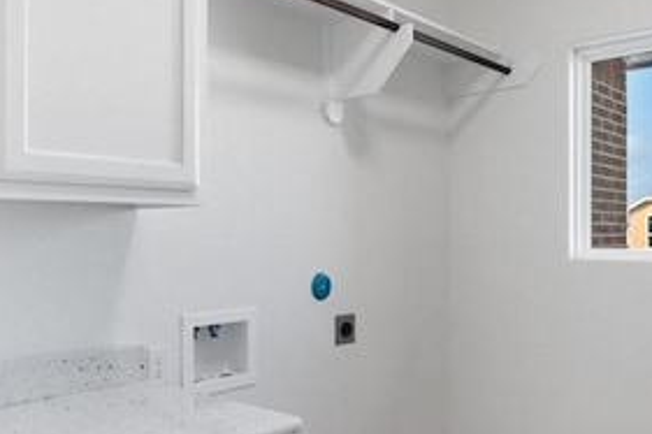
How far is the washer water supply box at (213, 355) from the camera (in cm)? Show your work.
Opposite edges: (216, 310), (216, 393)
Real size ≈ 25.3 cm
Size in pixels = 393 - 310 = 83 px
Focal length ≈ 710 px
Depth = focal length × real size / size in pixels = 710 × 25.3 / 83 = 216.4 cm
